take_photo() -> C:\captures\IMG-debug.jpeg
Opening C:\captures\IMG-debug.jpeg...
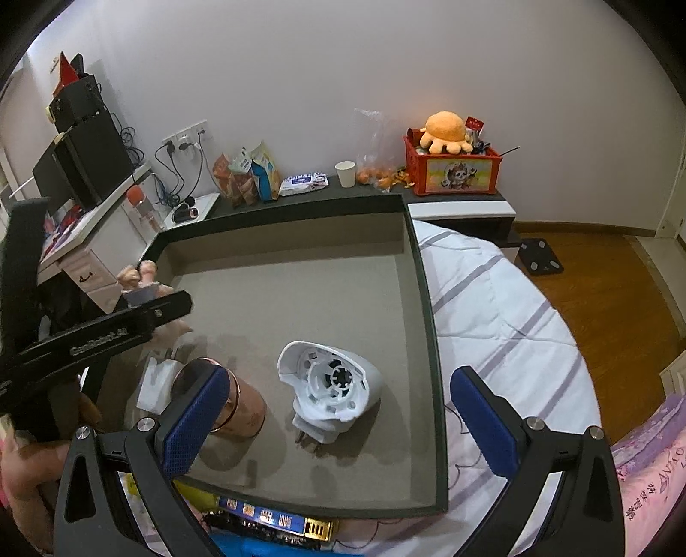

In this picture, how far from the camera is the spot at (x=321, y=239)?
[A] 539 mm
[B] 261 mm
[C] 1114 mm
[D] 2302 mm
B
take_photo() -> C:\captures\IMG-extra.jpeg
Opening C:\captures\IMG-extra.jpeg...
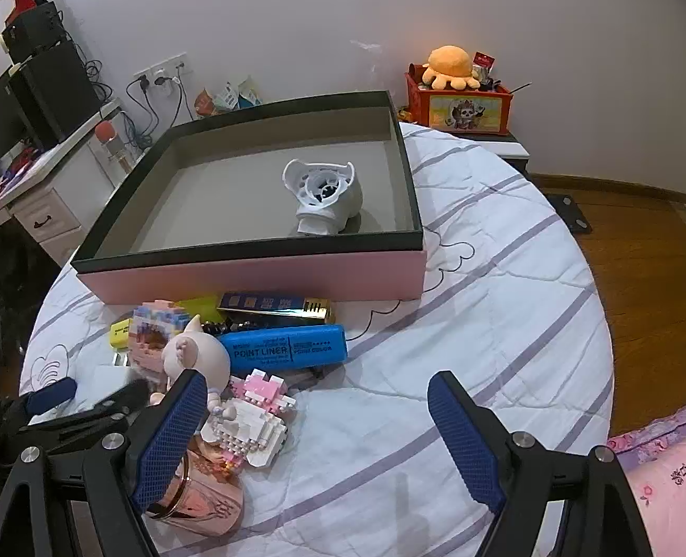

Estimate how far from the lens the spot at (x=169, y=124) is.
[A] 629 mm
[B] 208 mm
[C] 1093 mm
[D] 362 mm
C
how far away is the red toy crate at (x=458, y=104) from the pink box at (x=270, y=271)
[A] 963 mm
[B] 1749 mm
A
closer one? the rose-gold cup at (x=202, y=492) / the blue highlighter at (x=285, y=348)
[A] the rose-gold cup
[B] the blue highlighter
A
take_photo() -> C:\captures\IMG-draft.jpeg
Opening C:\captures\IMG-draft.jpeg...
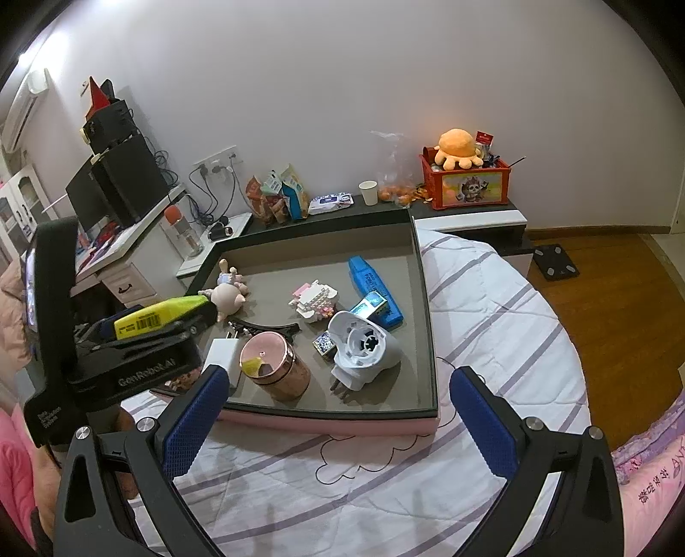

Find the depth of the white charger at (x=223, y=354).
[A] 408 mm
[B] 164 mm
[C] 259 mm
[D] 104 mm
C
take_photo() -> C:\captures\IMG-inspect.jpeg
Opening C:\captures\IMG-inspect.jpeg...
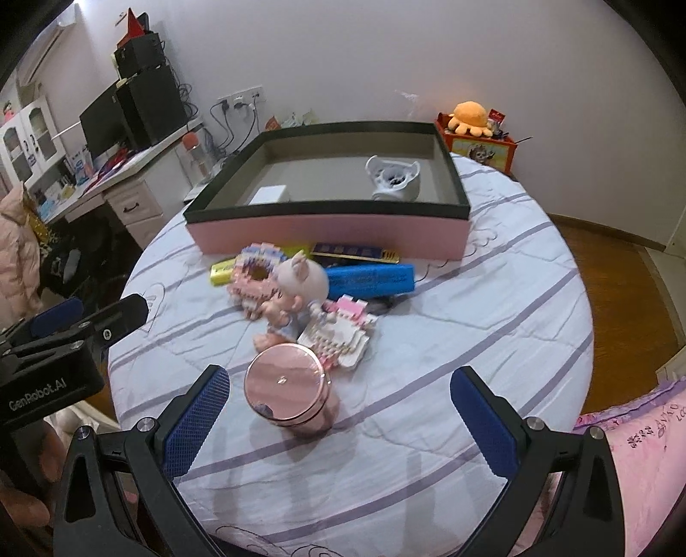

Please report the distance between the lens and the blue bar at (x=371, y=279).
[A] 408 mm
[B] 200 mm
B
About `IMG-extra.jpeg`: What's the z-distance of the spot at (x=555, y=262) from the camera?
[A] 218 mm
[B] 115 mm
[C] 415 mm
A
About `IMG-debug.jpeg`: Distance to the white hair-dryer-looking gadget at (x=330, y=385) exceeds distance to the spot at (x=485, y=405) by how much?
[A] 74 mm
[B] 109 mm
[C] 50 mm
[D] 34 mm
A
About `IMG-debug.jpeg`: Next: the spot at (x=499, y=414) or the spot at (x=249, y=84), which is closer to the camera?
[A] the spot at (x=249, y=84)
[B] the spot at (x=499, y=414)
B
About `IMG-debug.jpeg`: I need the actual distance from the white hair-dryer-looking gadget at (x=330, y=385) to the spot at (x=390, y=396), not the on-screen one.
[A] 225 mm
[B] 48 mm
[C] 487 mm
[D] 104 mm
B
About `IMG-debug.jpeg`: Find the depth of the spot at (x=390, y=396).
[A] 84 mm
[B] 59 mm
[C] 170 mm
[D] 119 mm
C
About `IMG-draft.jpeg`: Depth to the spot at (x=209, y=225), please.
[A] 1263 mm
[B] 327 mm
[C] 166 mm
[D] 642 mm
A
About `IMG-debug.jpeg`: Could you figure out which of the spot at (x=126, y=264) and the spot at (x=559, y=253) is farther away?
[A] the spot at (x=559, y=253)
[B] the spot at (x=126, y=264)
A
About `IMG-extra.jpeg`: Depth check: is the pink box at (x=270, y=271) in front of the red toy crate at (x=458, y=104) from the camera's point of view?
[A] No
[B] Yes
B
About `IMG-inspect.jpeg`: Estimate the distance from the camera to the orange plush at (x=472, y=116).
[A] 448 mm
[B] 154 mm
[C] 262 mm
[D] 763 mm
D
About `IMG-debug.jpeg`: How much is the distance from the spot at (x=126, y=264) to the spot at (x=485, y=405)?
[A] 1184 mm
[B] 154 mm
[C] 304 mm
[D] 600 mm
A
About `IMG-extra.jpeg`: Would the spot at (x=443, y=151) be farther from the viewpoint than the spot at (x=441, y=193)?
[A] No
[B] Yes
B
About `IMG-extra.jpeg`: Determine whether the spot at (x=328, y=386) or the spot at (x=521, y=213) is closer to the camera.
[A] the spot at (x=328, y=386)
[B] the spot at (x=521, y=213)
A
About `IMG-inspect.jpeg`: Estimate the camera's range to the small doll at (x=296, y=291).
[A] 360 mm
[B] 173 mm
B
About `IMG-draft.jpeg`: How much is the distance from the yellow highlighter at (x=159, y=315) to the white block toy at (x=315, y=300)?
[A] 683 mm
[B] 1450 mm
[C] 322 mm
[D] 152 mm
D
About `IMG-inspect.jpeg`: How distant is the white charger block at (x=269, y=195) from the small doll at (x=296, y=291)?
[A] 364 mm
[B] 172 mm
B
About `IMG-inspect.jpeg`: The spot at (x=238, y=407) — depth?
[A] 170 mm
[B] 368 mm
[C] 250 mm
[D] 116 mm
A
